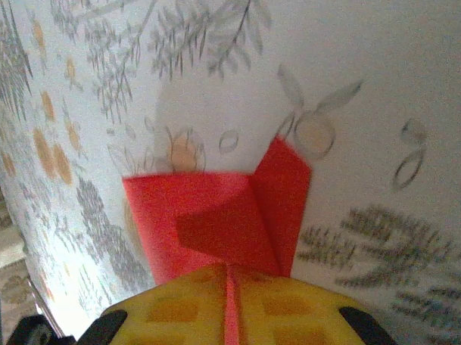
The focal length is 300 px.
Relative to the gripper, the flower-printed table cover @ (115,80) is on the left.
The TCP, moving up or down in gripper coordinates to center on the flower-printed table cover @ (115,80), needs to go 5.2cm up.
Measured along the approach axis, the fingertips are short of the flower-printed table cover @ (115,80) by 4.9cm.
